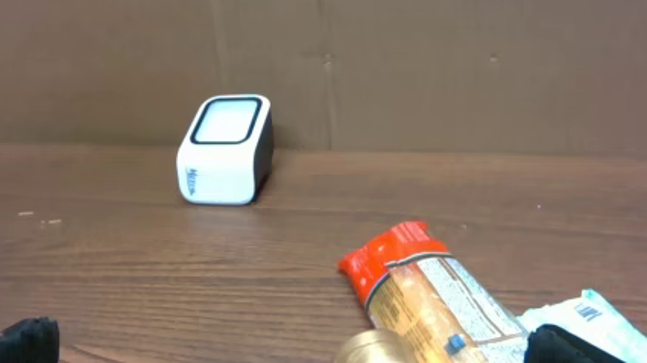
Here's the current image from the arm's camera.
Has pixel [271, 61] got more than 1 meter of space between it and the camera? Return JSON.
=> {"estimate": false}
Estimate how far from the lens pixel [441, 301] is. Use metres. Roughly is fine. Return JSON.
=> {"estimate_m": 0.31}
nearer the camera? pixel [495, 166] or pixel [236, 255]
Return JSON.
=> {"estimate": "pixel [236, 255]"}
What's the length of the vector from pixel [134, 181] to pixel [549, 90] (metres)? Roughly is fine. Return JSON.
=> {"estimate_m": 0.51}
